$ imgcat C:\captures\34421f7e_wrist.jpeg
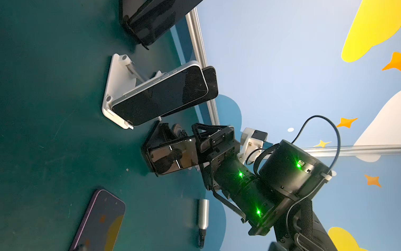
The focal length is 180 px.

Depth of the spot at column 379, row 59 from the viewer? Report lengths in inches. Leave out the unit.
25.9
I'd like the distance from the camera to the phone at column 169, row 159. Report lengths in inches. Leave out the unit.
14.4
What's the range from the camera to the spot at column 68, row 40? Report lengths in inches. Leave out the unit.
8.7
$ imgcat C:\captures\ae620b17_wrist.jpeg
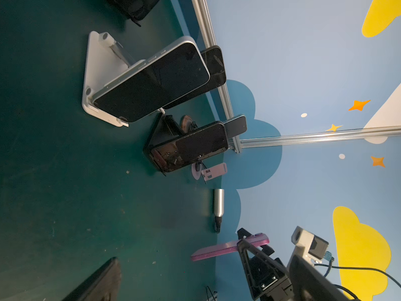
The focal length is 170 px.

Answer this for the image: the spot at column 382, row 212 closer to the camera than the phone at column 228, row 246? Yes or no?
No
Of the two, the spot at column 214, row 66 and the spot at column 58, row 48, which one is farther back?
spot at column 214, row 66
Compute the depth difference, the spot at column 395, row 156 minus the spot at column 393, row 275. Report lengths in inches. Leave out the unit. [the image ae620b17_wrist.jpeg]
7.6
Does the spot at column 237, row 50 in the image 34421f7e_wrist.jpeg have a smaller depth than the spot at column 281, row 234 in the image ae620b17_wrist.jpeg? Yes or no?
Yes
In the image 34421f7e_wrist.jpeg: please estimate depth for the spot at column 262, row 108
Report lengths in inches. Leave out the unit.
32.8
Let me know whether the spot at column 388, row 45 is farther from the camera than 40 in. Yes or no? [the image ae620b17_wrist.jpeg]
No
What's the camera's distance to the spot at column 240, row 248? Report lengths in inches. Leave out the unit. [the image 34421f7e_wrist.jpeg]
30.6
